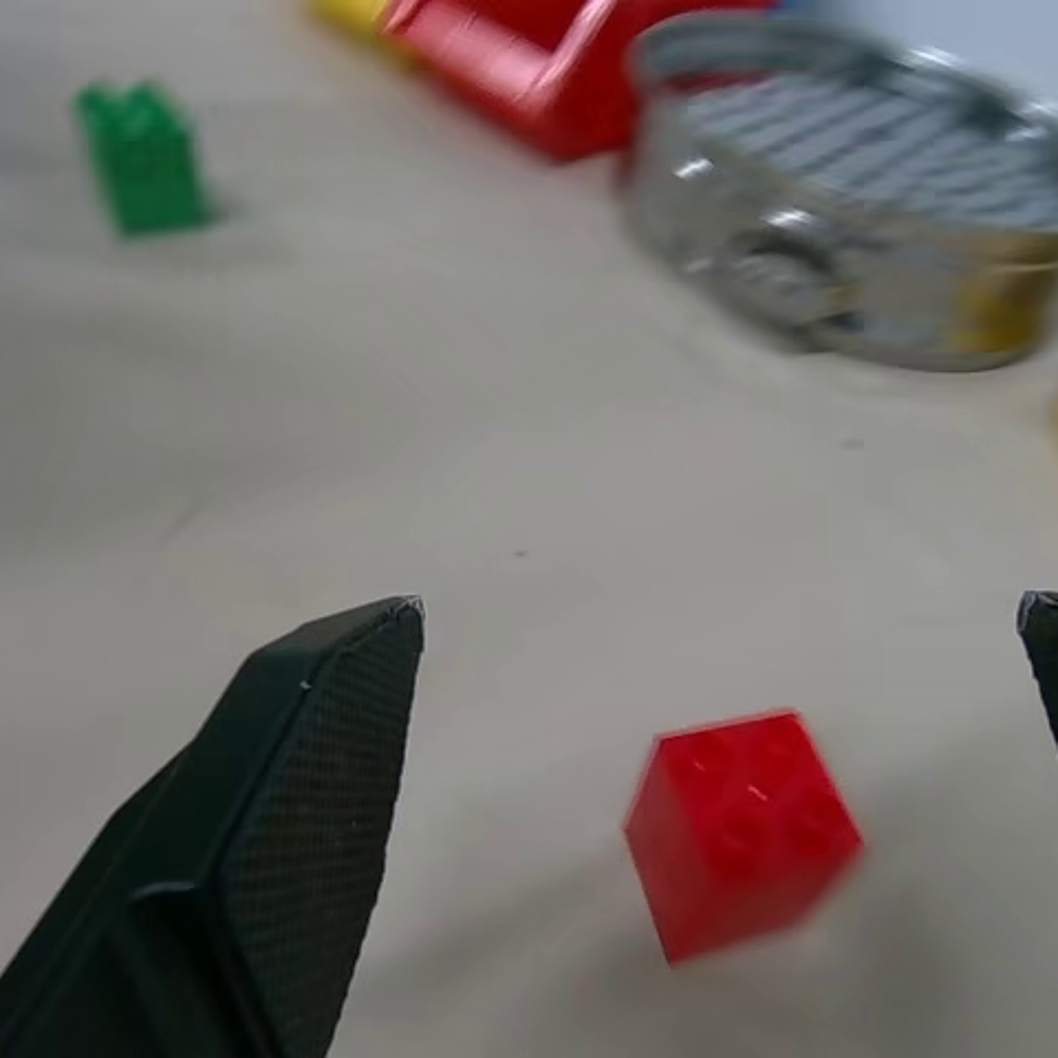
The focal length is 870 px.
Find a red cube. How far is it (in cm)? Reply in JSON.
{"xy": [739, 829], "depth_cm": 14.1}
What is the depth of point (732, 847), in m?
0.138
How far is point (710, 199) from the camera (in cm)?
33.9
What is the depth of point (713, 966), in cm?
15.6
